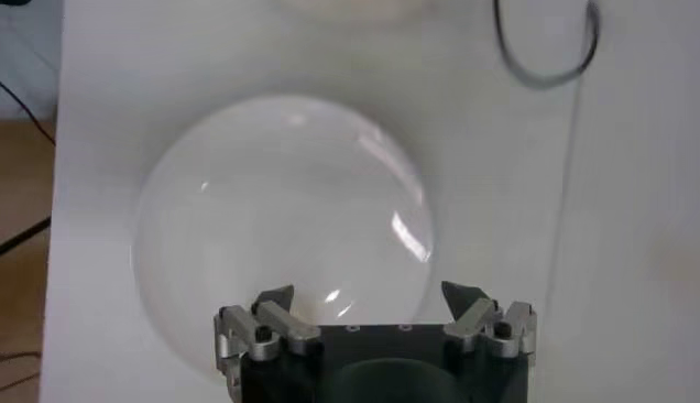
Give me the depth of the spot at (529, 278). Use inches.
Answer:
19.1 in, roughly.
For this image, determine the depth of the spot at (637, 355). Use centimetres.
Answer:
That's 53.4 cm.
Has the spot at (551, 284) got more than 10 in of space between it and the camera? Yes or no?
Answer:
Yes
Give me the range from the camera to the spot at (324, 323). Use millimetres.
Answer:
Approximately 414 mm.
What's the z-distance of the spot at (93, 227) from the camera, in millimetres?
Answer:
357 mm or so.
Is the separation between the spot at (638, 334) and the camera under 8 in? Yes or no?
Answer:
No
